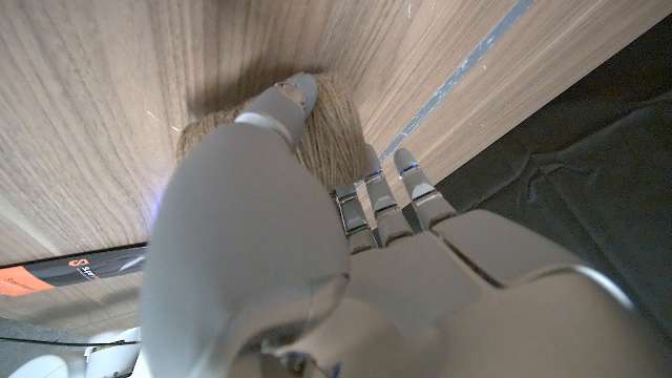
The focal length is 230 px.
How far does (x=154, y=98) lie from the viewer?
0.489 ft

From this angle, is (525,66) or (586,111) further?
(586,111)

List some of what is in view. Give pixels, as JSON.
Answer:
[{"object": "spool", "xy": [314, 125]}]

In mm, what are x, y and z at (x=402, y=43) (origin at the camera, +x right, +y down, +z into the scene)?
(56, -108, 181)

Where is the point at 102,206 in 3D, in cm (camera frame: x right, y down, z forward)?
(-21.1, 1.0, 21.5)

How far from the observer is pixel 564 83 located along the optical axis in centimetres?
33.9

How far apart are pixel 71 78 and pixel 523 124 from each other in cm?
55.5

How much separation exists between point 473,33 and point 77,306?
0.660m

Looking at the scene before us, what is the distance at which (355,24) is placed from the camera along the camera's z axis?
0.509 feet

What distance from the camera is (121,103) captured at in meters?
0.145

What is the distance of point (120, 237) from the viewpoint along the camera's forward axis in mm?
269

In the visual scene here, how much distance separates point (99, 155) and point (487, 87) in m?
0.381

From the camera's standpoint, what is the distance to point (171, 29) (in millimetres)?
122

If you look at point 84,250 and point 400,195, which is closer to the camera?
point 84,250

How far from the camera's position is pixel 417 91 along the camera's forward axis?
23.7cm

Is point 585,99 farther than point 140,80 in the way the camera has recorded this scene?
Yes

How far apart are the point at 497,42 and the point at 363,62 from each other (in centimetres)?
13.8

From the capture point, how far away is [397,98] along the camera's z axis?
235 millimetres
